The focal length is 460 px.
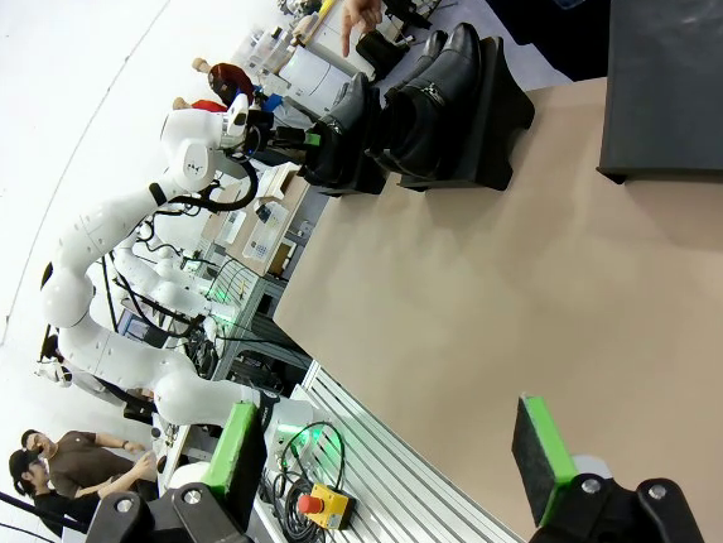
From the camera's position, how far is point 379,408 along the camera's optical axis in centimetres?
66.9

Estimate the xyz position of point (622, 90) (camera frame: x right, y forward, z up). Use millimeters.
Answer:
(283, 415, 201)

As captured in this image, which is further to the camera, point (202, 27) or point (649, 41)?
point (202, 27)

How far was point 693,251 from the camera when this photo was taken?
1.190 feet

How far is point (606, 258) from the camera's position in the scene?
455 mm

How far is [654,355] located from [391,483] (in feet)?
1.819

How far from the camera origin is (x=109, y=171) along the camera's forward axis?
10.688 feet

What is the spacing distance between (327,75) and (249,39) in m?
0.775

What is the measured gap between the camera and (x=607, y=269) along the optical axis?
17.59 inches

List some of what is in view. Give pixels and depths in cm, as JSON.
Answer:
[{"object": "counter", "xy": [512, 303], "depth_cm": 54.6}]

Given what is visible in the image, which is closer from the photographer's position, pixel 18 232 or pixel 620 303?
pixel 620 303

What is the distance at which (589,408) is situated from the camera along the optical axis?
0.396 meters

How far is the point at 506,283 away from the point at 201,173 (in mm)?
639

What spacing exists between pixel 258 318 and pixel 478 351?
1405 mm

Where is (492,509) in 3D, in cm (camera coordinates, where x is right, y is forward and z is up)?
(13.9, 42.8, -25.3)

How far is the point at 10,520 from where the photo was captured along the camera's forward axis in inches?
64.92

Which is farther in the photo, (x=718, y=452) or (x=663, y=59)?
(x=663, y=59)

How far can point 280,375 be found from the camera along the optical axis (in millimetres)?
2025
